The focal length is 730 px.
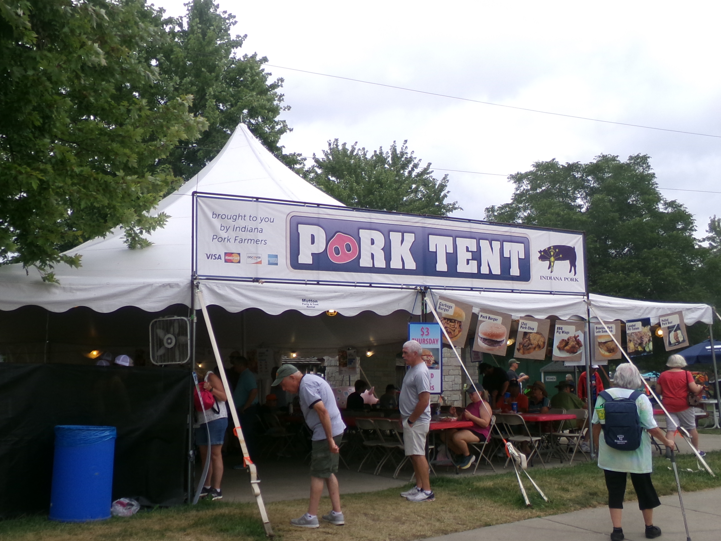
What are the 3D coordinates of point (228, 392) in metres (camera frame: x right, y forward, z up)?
(-1.31, 7.07, -1.20)

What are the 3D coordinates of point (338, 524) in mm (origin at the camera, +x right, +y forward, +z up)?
(-214, 7026, -2496)

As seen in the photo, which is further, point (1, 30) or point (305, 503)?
point (305, 503)

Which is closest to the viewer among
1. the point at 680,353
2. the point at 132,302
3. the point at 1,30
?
the point at 1,30

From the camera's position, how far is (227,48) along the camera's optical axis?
73.0 feet

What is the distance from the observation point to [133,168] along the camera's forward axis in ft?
29.3

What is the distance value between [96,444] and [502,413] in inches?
255

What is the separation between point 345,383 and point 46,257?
958cm

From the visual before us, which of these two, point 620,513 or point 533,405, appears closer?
point 620,513

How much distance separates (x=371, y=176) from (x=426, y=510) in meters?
22.0

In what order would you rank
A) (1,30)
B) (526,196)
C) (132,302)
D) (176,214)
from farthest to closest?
1. (526,196)
2. (176,214)
3. (132,302)
4. (1,30)

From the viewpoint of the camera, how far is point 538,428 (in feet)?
39.5

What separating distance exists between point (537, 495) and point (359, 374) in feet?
24.8

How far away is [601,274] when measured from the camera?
3460 cm

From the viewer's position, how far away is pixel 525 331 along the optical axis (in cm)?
1108

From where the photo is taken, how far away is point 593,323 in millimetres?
11949

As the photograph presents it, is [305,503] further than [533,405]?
No

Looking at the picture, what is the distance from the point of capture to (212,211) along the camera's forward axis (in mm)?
8316

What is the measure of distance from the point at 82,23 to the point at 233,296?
3156mm

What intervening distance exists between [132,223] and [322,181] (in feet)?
68.1

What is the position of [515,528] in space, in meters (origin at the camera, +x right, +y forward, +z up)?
(1.54, 7.25, -2.57)

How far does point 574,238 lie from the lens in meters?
11.7

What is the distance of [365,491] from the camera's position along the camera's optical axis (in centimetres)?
903
